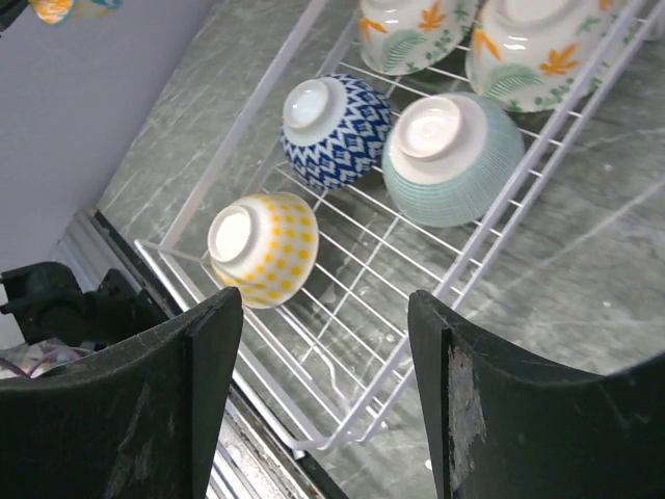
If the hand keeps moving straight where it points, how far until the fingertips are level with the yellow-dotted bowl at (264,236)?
15.1 centimetres from the fingertips.
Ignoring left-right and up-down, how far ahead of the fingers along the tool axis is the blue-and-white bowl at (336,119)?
22.6 centimetres in the pointing direction.
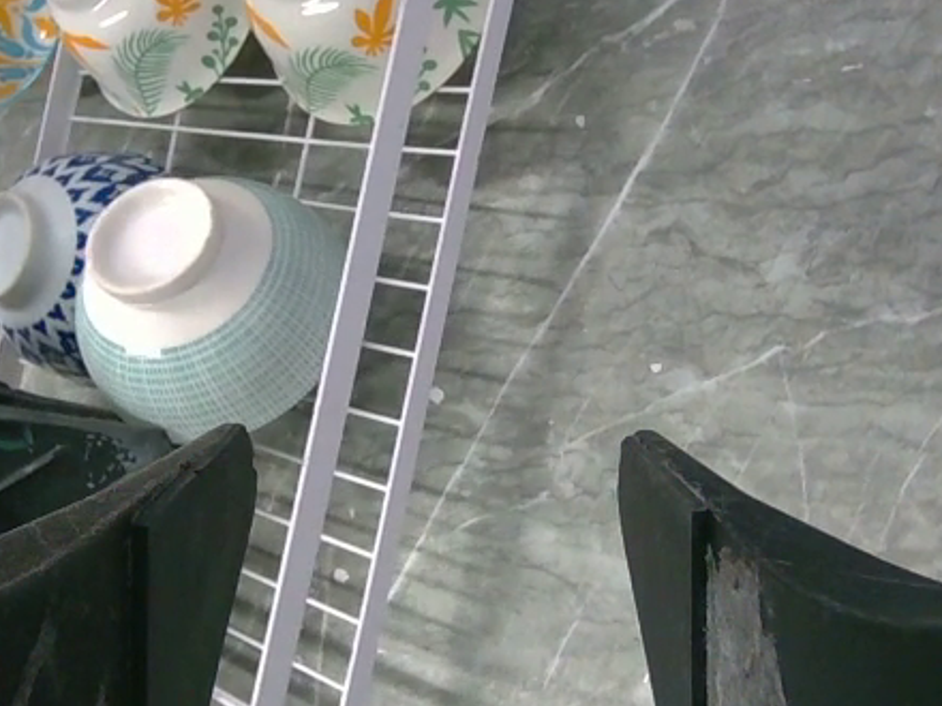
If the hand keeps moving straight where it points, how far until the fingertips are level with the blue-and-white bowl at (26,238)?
18.1 centimetres from the fingertips.
